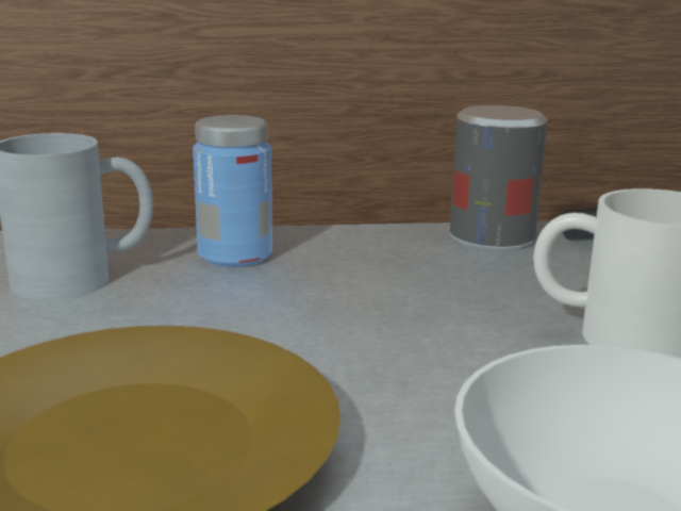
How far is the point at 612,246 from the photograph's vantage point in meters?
0.521

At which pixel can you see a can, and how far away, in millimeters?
(497, 177), 693 millimeters

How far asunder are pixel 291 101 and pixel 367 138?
93 millimetres

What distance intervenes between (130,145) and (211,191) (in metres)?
0.301

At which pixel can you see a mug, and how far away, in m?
(626, 270), 0.516 m

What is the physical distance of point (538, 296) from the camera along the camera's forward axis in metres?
0.627

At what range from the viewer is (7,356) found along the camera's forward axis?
1.589ft

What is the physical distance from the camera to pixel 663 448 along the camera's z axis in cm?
41.5

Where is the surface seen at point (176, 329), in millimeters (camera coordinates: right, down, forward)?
(-100, 45, 521)

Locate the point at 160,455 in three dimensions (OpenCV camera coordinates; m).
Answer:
(-0.089, 0.098, 0.421)

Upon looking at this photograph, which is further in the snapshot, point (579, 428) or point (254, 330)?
point (254, 330)

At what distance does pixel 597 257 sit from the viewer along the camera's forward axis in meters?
0.538

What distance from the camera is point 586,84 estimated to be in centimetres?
94.3

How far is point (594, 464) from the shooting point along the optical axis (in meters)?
0.417

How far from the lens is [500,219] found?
0.705 meters

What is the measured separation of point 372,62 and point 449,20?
9.1cm

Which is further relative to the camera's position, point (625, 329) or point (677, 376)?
point (625, 329)

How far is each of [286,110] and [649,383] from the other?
22.76 inches

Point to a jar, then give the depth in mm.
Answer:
[233,190], 645 mm
